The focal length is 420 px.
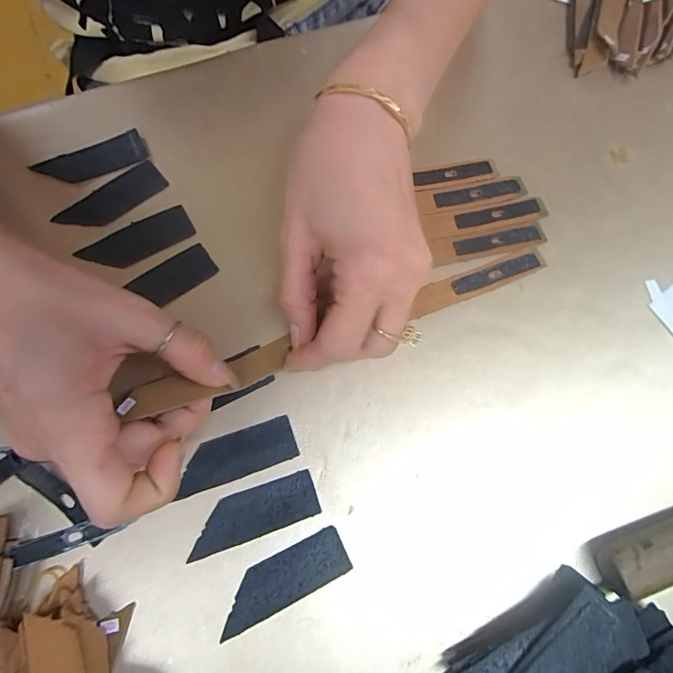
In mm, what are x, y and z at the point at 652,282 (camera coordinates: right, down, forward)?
(189, -32, 249)

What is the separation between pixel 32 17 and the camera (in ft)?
3.933

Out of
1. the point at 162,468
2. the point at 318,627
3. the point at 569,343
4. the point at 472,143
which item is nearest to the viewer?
the point at 162,468

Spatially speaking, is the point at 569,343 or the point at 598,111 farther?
the point at 598,111

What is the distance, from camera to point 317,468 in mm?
217

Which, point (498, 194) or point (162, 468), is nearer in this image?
point (162, 468)

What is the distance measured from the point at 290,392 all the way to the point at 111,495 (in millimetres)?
96

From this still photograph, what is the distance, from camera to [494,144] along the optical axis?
0.272 meters

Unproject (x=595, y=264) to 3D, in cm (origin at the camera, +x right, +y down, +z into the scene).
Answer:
(15.7, -4.3, 25.3)

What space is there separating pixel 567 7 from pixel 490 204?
0.183 meters

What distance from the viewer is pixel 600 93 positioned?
289mm

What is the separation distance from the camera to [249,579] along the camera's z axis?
0.201 m

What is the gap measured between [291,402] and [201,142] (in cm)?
17.7

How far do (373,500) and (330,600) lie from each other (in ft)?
0.160

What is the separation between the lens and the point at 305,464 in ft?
0.712

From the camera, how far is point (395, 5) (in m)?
0.200

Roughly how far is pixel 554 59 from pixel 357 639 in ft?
1.259

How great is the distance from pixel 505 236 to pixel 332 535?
0.196 metres

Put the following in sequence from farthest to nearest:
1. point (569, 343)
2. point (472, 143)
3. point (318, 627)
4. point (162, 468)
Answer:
point (472, 143) > point (569, 343) > point (318, 627) > point (162, 468)

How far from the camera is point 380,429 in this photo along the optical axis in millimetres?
224

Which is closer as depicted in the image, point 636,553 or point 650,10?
point 636,553

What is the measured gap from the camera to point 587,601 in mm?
183

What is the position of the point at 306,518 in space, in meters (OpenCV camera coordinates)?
(-0.015, 0.090, 0.209)
